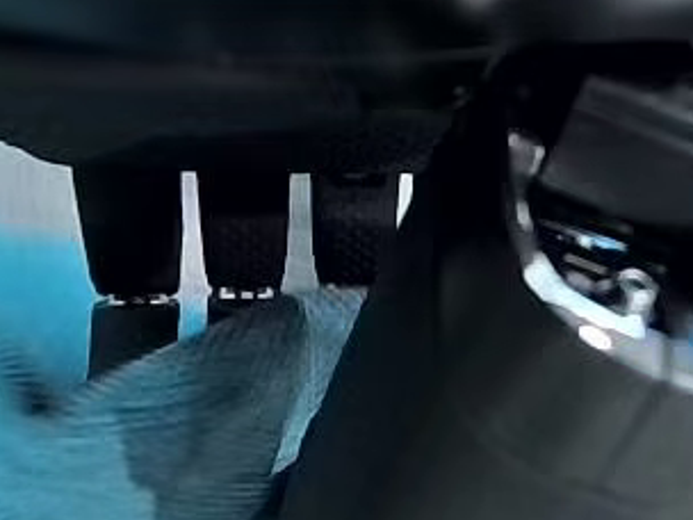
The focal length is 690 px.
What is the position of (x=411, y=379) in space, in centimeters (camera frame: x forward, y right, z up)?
(6.7, 0.6, -1.2)

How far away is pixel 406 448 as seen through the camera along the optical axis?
68 millimetres

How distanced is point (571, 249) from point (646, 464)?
20mm

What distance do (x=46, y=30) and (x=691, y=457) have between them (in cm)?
6.4

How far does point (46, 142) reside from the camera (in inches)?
3.31

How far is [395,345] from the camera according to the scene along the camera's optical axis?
70 millimetres

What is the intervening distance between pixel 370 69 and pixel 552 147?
1.8 cm

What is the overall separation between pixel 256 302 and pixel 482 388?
0.07 metres

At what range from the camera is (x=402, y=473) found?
68 mm

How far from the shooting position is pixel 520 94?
0.06m

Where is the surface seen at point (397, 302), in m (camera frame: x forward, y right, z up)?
(0.071, 0.005, -0.004)

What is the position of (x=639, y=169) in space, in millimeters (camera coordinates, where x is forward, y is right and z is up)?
(62, 26, 8)

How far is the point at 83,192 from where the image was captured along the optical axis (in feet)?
0.40

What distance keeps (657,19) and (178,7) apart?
0.04 m

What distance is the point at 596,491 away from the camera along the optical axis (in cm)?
6.1

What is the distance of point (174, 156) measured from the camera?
9.5cm

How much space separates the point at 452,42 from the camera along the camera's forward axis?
0.06 meters
